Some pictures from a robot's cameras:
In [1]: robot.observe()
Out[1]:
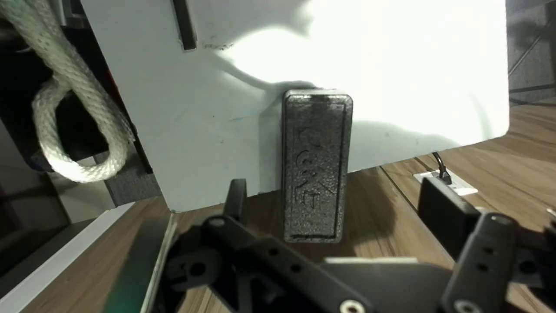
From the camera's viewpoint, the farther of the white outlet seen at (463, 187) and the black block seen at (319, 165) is the white outlet.
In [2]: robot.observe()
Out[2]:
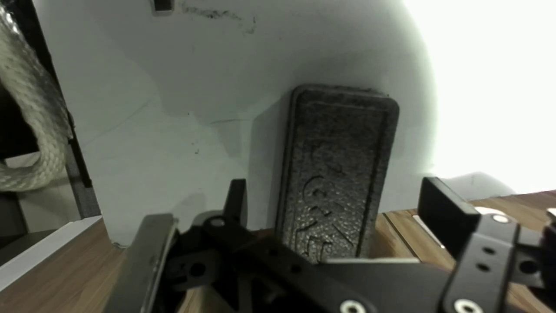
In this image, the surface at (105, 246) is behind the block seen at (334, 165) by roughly 784mm.
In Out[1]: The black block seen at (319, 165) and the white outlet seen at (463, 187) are 606mm apart.
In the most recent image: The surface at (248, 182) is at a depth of 195mm.
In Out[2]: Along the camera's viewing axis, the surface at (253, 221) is 201mm out.
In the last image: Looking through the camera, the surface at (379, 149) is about 152mm away.
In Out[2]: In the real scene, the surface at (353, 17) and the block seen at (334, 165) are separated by 80mm, point to point.
